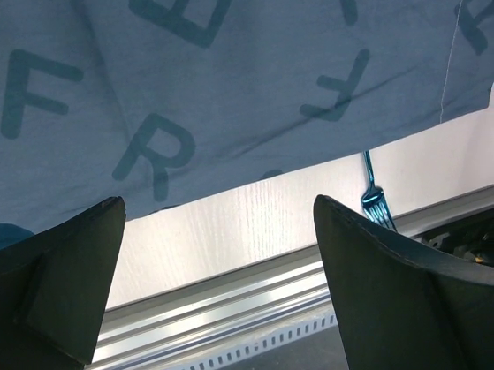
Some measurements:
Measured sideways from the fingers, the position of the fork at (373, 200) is 6.0 inches to the right.
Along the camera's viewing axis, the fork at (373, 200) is 13.3 inches out.
